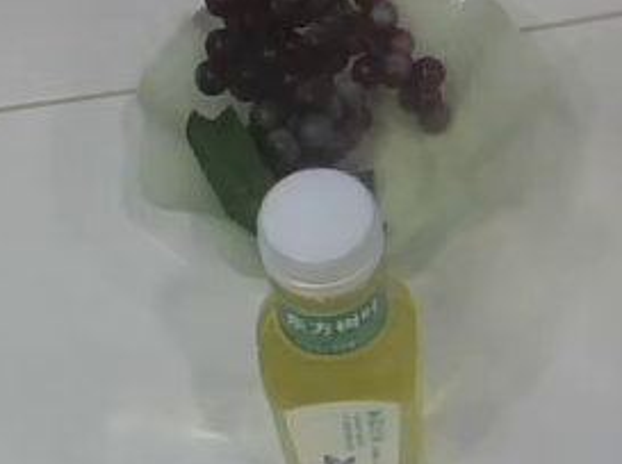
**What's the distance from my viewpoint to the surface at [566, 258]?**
~23 in

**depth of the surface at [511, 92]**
~24 in

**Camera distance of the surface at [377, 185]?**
~24 in

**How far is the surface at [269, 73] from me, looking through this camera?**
~23 in

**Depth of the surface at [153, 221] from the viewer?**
~25 in

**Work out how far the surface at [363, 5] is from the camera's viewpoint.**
~25 in

